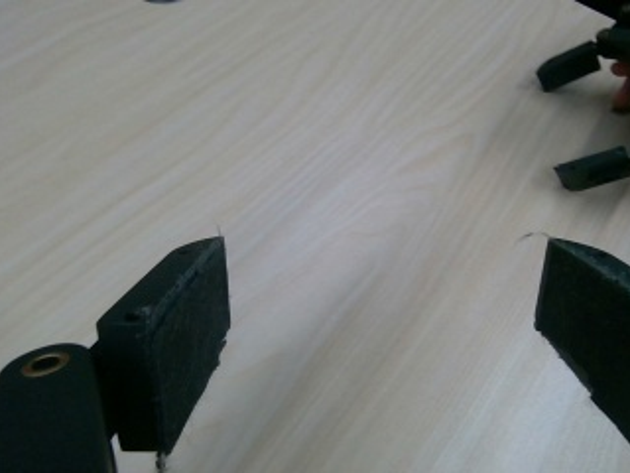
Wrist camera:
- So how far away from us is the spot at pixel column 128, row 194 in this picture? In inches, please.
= 10.3
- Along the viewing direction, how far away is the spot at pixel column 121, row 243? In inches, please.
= 9.7
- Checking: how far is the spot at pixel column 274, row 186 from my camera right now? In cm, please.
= 26.8
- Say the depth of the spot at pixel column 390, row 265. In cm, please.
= 24.4
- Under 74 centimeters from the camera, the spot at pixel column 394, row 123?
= Yes
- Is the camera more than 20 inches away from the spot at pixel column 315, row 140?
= No
